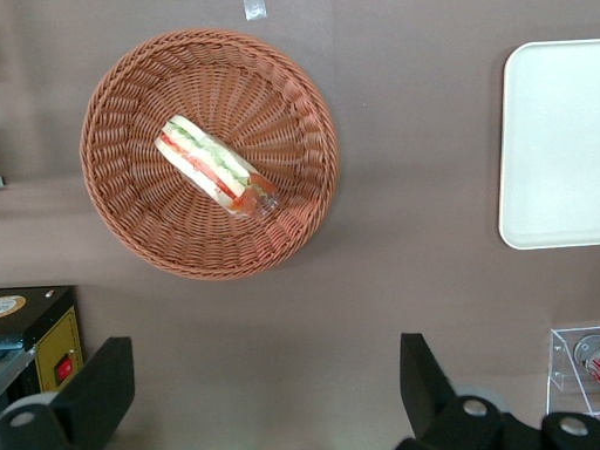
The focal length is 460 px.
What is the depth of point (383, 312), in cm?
62.1
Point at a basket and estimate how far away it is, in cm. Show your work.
Location: (131, 205)
Opposite edges: (80, 154), (338, 154)
Apparent span = 338 − 80 = 258 px
Real span ≈ 29.6 cm
Distance = focal length × real span ÷ apparent span = 460 × 29.6 ÷ 258 = 52.8 cm
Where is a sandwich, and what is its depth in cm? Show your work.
Location: (215, 168)
Opposite edges: (201, 189), (232, 150)
Apparent span = √((232 − 201)² + (189 − 150)²) = 50 px
Real span ≈ 5.2 cm
Distance = focal length × real span ÷ apparent span = 460 × 5.2 ÷ 50 = 47.8 cm
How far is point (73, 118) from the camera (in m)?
0.565
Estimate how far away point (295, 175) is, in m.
0.566
